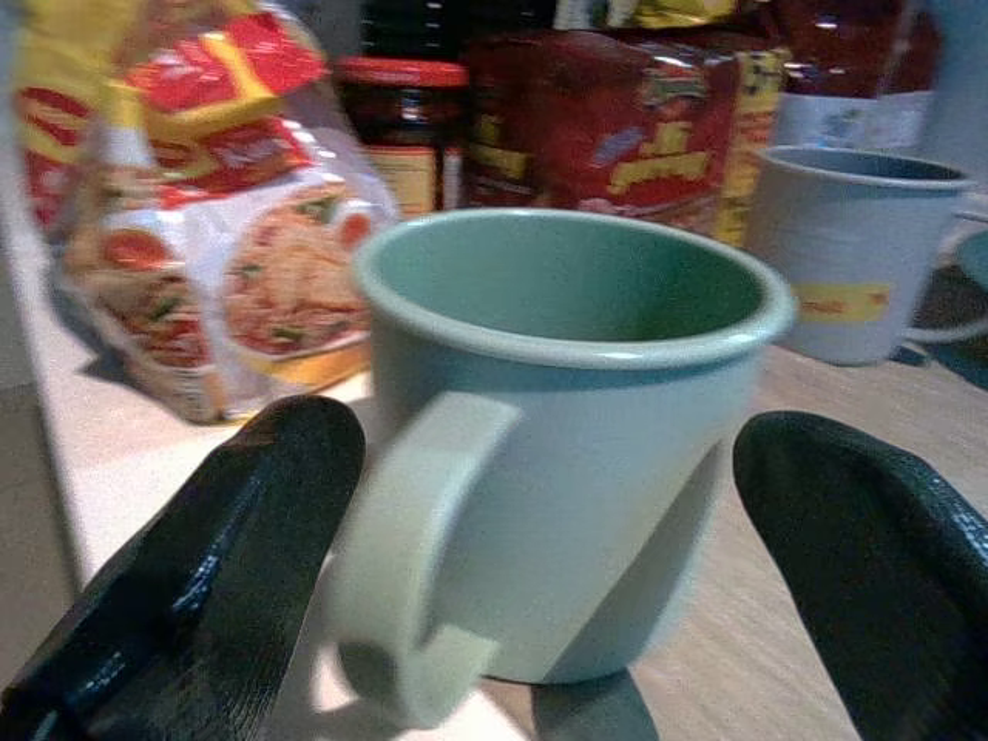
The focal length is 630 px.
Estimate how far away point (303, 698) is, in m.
0.133
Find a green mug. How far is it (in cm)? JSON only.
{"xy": [564, 354], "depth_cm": 9.3}
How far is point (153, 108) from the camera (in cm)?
17.8
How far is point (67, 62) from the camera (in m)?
0.227
